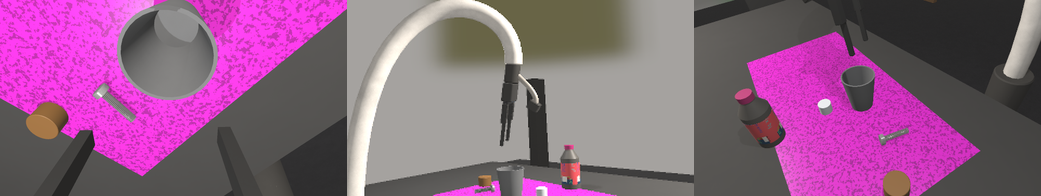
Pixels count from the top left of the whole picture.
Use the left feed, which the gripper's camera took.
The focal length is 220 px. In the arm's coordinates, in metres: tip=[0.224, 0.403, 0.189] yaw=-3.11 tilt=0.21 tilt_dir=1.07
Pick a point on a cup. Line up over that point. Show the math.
Cup: pixel (167, 51)
Where the gripper would land: (178, 37)
Gap right in the picture ≈ -0.010 m
Gap up in the picture ≈ -0.011 m
Picture right, in the arm's axes = (cos(yaw), sin(yaw)) = (cos(-3.11), sin(-3.11)) = (-1.000, -0.032)
Picture up, in the arm's axes = (-sin(yaw), cos(yaw)) = (0.032, -1.000)
Move = gap right * picture right + gap up * picture up = -0.010 * (-1.000, -0.032) + (-0.011) * (0.032, -1.000) = (0.010, 0.011) m
Goal = tip + move = (0.224, 0.403) + (0.010, 0.011) = (0.234, 0.414) m
Length of the move = sqrt(0.010^2 + 0.011^2) = 0.015 m
Lined up before the move (within 0.02 m)? 0.015 < 0.02, so yes
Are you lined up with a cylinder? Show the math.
Cylinder: pixel (47, 120)
Where the gripper would land: (178, 37)
Gap right in the picture ≈ -0.176 m
Gap up in the picture ≈ -0.106 m
Picture right, in the arm's axes = (cos(yaw), sin(yaw)) = (cos(-3.11), sin(-3.11)) = (-1.000, -0.032)
Picture up, in the arm's axes = (-sin(yaw), cos(yaw)) = (0.032, -1.000)
Move = gap right * picture right + gap up * picture up = -0.176 * (-1.000, -0.032) + (-0.106) * (0.032, -1.000) = (0.173, 0.112) m
Goal = tip + move = (0.224, 0.403) + (0.173, 0.112) = (0.397, 0.515) m
Length of the move = sqrt(0.173^2 + 0.112^2) = 0.206 m
Lined up (within 0.02 m)? 0.206 >= 0.02, so no
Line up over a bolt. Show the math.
Bolt: pixel (113, 101)
Where the gripper would land: (178, 37)
Gap right in the picture ≈ -0.086 m
Gap up in the picture ≈ -0.083 m
Picture right, in the arm's axes = (cos(yaw), sin(yaw)) = (cos(-3.11), sin(-3.11)) = (-1.000, -0.032)
Picture up, in the arm's axes = (-sin(yaw), cos(yaw)) = (0.032, -1.000)
Move = gap right * picture right + gap up * picture up = -0.086 * (-1.000, -0.032) + (-0.083) * (0.032, -1.000) = (0.083, 0.086) m
Goal = tip + move = (0.224, 0.403) + (0.083, 0.086) = (0.307, 0.489) m
Length of the move = sqrt(0.083^2 + 0.086^2) = 0.120 m
Lined up before the move (within 0.02 m)? 0.120 >= 0.02, so no
